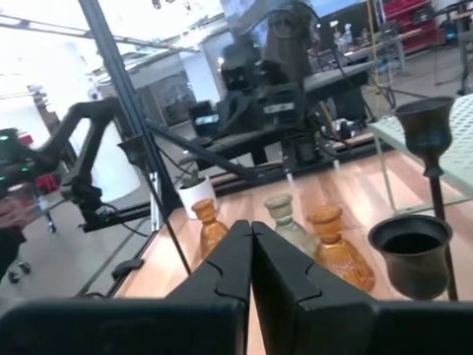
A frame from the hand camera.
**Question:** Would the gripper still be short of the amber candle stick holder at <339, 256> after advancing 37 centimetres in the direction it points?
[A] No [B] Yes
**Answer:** A

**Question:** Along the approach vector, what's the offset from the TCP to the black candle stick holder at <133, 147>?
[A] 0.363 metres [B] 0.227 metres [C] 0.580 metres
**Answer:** A

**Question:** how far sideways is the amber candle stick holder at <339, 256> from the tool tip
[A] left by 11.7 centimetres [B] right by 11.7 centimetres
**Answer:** B

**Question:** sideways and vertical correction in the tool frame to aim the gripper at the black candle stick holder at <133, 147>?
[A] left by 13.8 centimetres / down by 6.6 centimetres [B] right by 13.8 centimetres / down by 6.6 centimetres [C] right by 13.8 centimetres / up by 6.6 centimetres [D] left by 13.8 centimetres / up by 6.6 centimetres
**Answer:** A

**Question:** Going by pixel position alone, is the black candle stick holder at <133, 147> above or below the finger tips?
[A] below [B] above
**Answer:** B

